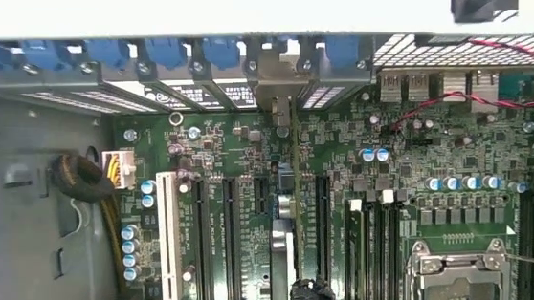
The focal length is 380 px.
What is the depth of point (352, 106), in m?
0.252
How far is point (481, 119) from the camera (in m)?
0.254
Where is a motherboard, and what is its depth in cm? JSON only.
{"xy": [243, 205], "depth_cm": 25.4}
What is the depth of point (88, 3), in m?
0.097
